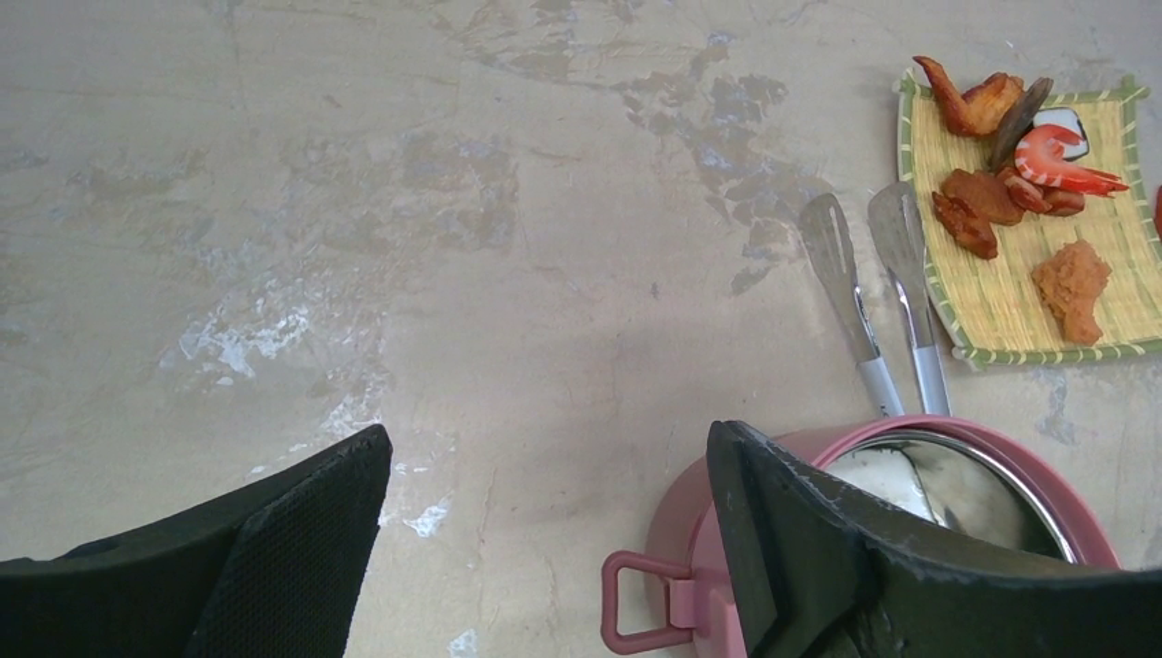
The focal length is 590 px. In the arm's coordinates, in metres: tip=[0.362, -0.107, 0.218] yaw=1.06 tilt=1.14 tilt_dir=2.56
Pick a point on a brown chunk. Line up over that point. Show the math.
Brown chunk: pixel (1070, 277)
Where the gripper would land: (522, 475)
Error right in the picture ~ 0.366 m
Error up in the picture ~ 0.131 m
Picture right, in the arm's axes = (cos(yaw), sin(yaw)) = (cos(1.06), sin(1.06)) = (0.489, 0.872)
Picture up, in the arm's axes = (-sin(yaw), cos(yaw)) = (-0.872, 0.489)
Move = error right * picture right + error up * picture up = 0.366 * (0.489, 0.872) + 0.131 * (-0.872, 0.489) = (0.065, 0.383) m
Target = tip + move = (0.362, -0.107) + (0.065, 0.383) = (0.427, 0.276) m
Distance to move = sqrt(0.065**2 + 0.383**2) = 0.388 m
Lined up to begin with (within 0.02 m)? 0.388 >= 0.02, so no
